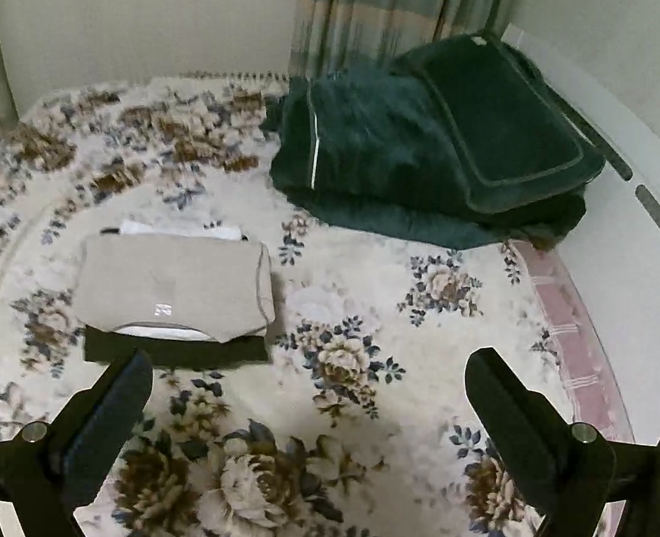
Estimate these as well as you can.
Input: Compute the depth of the point at <61, 240> in camera coordinates.
[A] 29 in
[B] 66 in
[C] 100 in
[D] 44 in
Output: A
Input: 20 in: is the point at <595, 301> farther than that from the camera?
[A] No
[B] Yes
Output: B
Input: please estimate depth for the point at <104, 157>
[A] 140 in
[B] 72 in
[C] 37 in
Output: C
Input: Depth order question: does the point at <370, 59> come after the point at <220, 113> going away from the camera?
[A] Yes
[B] No
Output: A
Input: What distance is the point at <275, 403> from the camera at?
[A] 25 in
[B] 53 in
Output: A
